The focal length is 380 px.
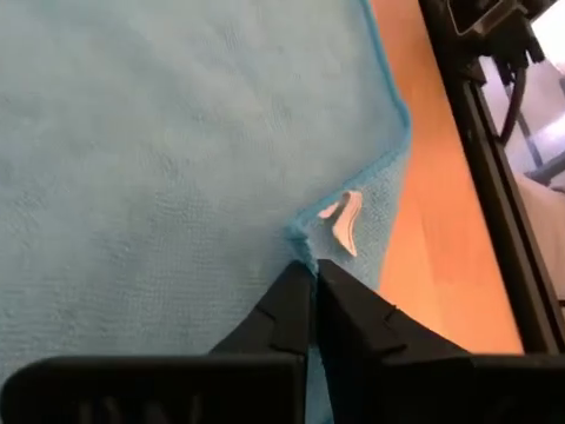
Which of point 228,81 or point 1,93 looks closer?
point 1,93

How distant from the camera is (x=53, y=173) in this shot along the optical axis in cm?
11.5

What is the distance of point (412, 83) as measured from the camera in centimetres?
23.3

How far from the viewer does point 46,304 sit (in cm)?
9.8

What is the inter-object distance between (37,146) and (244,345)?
99 mm

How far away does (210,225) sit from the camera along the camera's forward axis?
0.130m

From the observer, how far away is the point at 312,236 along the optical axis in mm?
142

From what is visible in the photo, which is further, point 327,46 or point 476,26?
point 476,26

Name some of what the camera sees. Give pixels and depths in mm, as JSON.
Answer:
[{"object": "white tag", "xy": [344, 222], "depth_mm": 151}]

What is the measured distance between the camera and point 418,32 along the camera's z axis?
26.9 centimetres

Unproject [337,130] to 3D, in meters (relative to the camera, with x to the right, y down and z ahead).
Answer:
(0.026, -0.039, 0.182)

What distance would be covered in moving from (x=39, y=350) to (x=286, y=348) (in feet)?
0.232

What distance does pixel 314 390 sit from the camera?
107mm

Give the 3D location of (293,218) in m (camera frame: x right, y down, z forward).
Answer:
(0.004, 0.003, 0.146)

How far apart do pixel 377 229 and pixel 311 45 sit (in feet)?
0.360

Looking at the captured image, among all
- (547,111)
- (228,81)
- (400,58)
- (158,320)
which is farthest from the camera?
(547,111)

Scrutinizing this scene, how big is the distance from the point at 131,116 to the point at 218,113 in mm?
34

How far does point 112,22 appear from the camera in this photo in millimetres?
153
